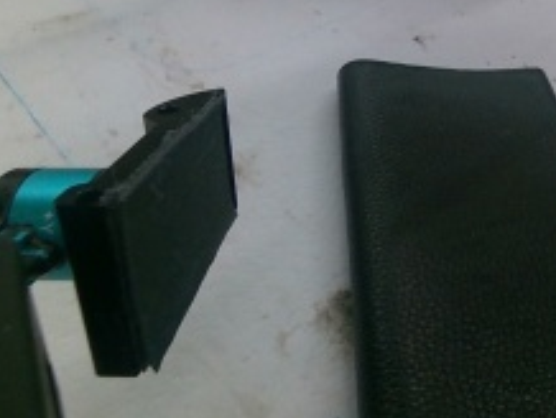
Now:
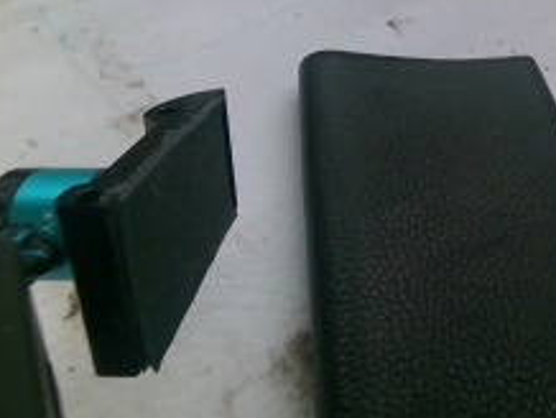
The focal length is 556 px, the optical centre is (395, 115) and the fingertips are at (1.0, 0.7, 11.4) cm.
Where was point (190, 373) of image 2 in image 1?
[250, 318]
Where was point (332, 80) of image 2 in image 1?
[367, 84]
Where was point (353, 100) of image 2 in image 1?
[385, 102]
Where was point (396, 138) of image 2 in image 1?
[422, 135]
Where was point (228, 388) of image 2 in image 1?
[282, 331]
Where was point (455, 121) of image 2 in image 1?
[473, 121]
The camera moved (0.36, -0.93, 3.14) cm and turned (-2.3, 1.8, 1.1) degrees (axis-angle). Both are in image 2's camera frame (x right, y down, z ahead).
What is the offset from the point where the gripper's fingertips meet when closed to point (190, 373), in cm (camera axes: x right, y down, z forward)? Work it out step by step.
In image 1: (250, 318)
Lens distortion: small
Corrected for the turn = (250, 318) rotated by (2.3, -1.8, -1.1) degrees = (237, 298)
Shift in y = 298 − 373 = -75 px
Pixels from centre = 298 − 115 = 183 px
Depth = (focal length × move down − pixels from centre × move ahead) ÷ shift = (556 × (-0.93) − 183 × 3.14) ÷ (-75) = (-517.08 − 574.62) ÷ (-75) = -1091.7 ÷ (-75) = 14.6 cm
Right of the camera = (x − centre x) × depth ÷ focal length = (190 − 395) × 14.6 ÷ 556 = -5.4 cm
Down from the camera = (y − centre y) × depth ÷ focal length = (373 − 115) × 14.6 ÷ 556 = 6.8 cm
Offset = (right, down, depth) − fingertips = (-5.4, 6.8, 14.6) − (1.0, 0.7, 11.4) = (-6.4, 6.1, 3.2) cm
Between the fingers? no
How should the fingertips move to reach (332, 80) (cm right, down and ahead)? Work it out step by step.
In image 1: (367, 84)
Lens distortion: small
Corrected for the turn = (367, 84) rotated by (2.3, -1.8, -1.1) degrees = (349, 62)
Shift in y = 62 − 80 = -18 px
Pixels from centre = 62 − 115 = -53 px
Depth = (focal length × move down − pixels from centre × move ahead) ÷ shift = (556 × (-0.93) − (-53) × 3.14) ÷ (-18) = (-517.08 − (-166.42)) ÷ (-18) = -350.66 ÷ (-18) = 19.5 cm
Right of the camera = (x − centre x) × depth ÷ focal length = (332 − 395) × 19.5 ÷ 556 = -2.2 cm
Down from the camera = (y − centre y) × depth ÷ focal length = (80 − 115) × 19.5 ÷ 556 = -1.2 cm
Offset = (right, down, depth) − fingertips = (-2.2, -1.2, 19.5) − (1.0, 0.7, 11.4) = (-3.2, -1.9, 8.1) cm
Between the fingers? no
